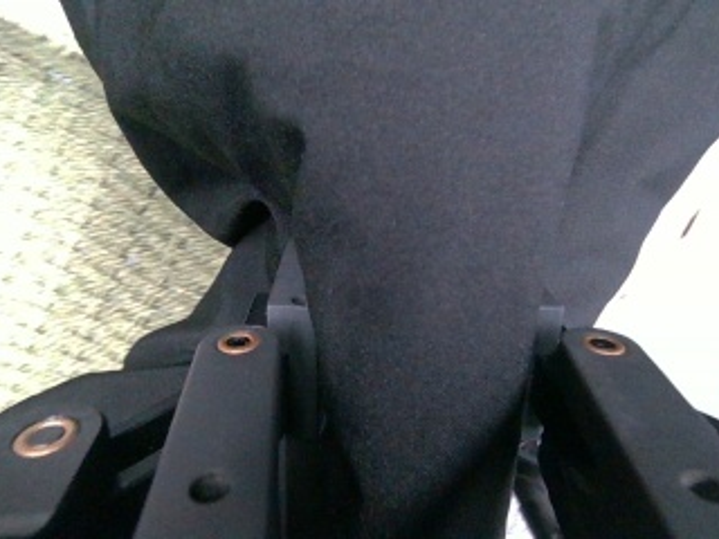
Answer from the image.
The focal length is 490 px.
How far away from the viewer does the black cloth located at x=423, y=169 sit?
Around 6.9 cm.

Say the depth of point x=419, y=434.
Its depth is about 7.2 cm.

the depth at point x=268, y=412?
Around 6.1 cm.

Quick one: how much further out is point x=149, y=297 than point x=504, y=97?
Roughly 20.8 cm.

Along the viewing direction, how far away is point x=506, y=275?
That's 7.0 cm.

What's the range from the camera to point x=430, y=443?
7.2 cm, roughly.

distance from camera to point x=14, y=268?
Roughly 26.7 cm from the viewpoint.

